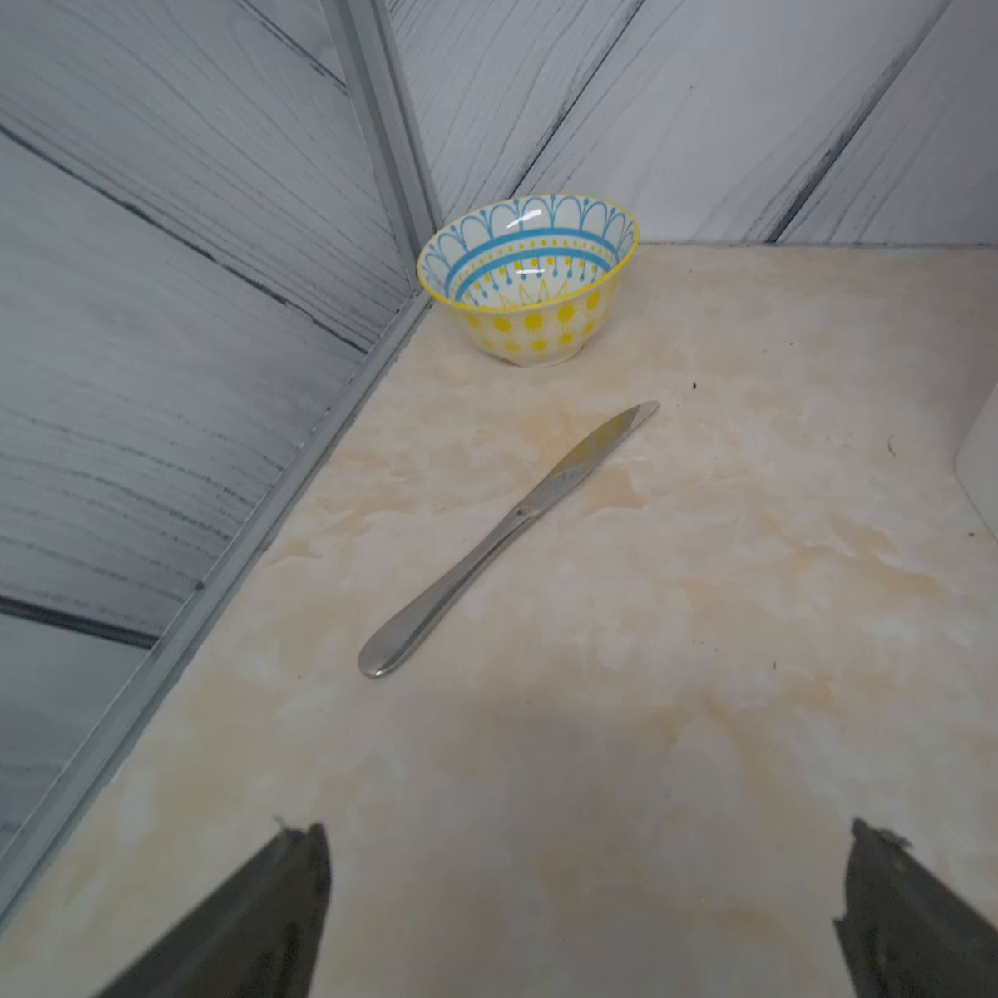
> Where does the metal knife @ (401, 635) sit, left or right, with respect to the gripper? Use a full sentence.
To line up with the metal knife, the gripper must shift left.
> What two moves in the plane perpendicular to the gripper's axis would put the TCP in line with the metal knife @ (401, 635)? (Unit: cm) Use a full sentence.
Aligning the claw with the metal knife @ (401, 635) in the gripper frame takes 6.3 cm left and 4.8 cm down.
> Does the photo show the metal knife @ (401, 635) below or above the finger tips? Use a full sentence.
The metal knife @ (401, 635) appears above the finger tips in the photo.
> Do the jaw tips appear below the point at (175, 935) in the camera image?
No.
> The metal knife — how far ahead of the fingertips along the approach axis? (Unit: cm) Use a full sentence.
In the pointing direction, the distance still to close between the jaws and the metal knife is 11.8 cm.
